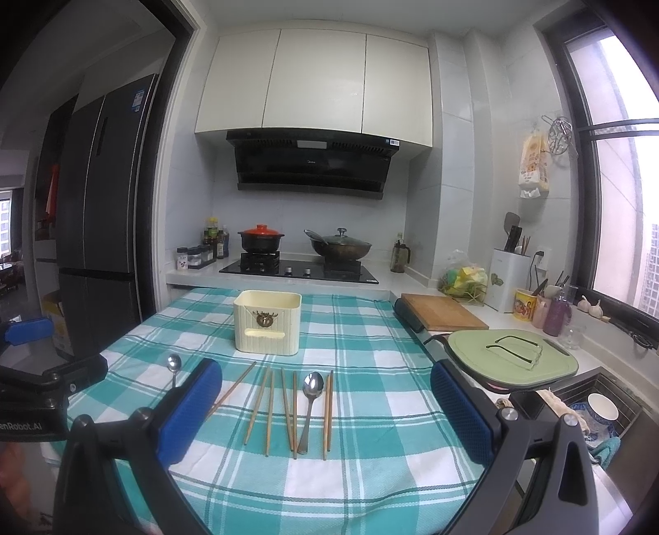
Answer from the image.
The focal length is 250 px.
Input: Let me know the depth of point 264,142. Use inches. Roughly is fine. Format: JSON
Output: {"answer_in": 44}
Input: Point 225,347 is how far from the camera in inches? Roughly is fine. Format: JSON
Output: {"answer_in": 23}
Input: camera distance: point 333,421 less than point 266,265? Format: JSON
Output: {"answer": true}
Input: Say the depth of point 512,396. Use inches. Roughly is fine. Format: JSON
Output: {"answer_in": 13}
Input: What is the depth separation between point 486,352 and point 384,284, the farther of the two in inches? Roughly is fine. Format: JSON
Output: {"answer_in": 26}
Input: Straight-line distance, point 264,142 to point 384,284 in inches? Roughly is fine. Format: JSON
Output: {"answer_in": 37}
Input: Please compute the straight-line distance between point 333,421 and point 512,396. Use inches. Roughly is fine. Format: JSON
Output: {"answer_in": 13}
